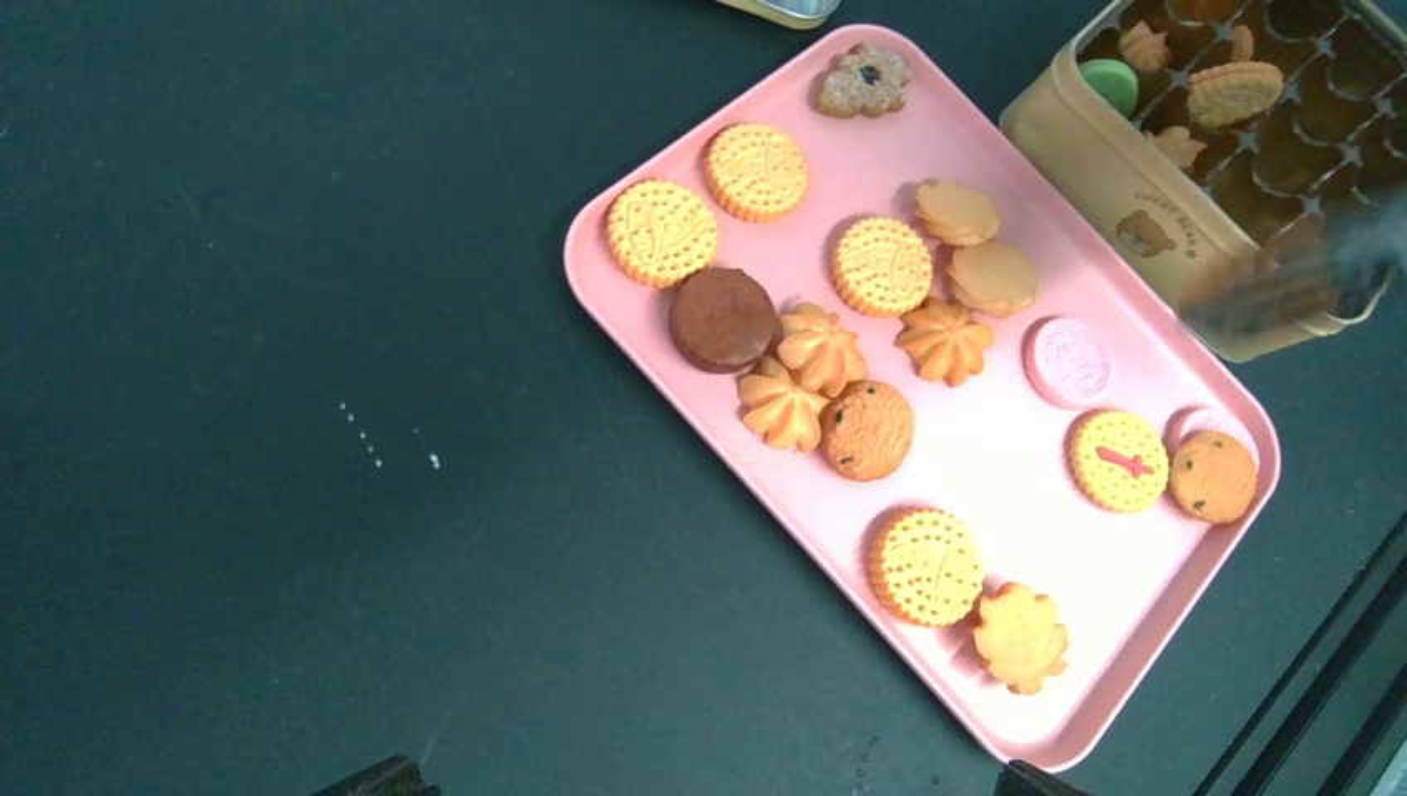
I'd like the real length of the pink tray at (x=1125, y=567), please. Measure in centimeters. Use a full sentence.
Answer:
The maximum extent of the pink tray at (x=1125, y=567) is roughly 30.5 centimeters.
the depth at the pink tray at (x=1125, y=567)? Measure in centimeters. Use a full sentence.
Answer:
The pink tray at (x=1125, y=567) appears at a camera distance of 32.3 centimeters.
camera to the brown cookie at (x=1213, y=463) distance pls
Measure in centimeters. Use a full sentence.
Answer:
Relative to the camera, the brown cookie at (x=1213, y=463) sits at a depth of 33.1 centimeters.
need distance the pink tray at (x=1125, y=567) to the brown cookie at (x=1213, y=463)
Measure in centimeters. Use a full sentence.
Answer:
Taking depth into account, the pink tray at (x=1125, y=567) and the brown cookie at (x=1213, y=463) are 6.6 centimeters apart.
